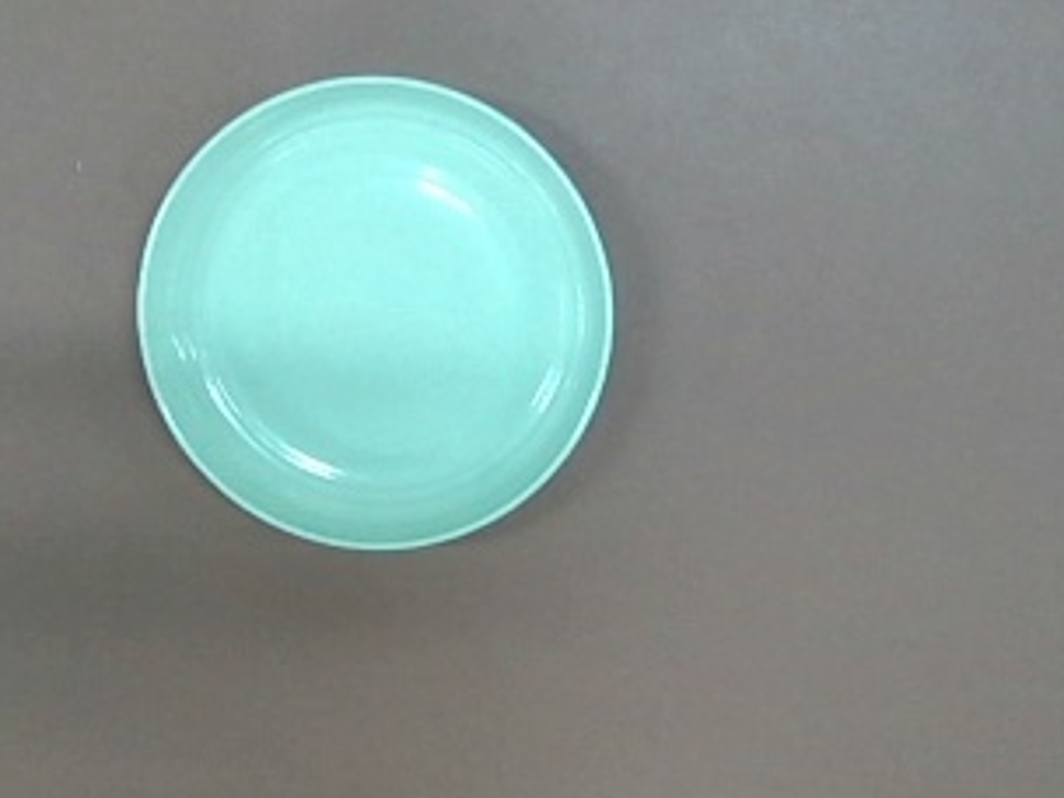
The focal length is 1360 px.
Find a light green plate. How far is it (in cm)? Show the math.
Pixel: (372, 306)
Opposite edges: (138, 313), (610, 313)
Apparent size = 610 - 138 = 472 px
Actual size ~ 19.8 cm
Depth = focal length * actual size / apparent size = 1360 * 19.8 / 472 = 57.1 cm
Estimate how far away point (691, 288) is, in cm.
58.4
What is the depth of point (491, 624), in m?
0.613
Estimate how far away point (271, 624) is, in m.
0.616
